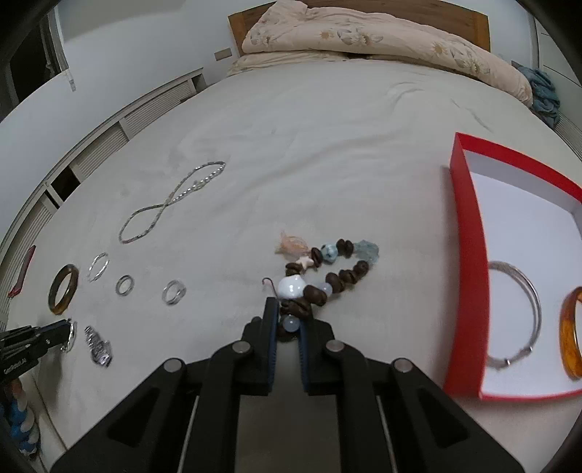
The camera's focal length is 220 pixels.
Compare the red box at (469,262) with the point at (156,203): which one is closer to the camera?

I'd say the red box at (469,262).

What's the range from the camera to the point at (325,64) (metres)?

About 0.712 m from the camera.

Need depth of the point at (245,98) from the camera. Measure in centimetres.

47.2 cm from the camera.

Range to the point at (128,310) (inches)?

Approximately 5.5 in.

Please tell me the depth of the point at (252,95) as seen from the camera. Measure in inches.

Depth: 18.8 in.

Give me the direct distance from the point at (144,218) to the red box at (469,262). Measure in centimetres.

Best guess: 29.1 cm.

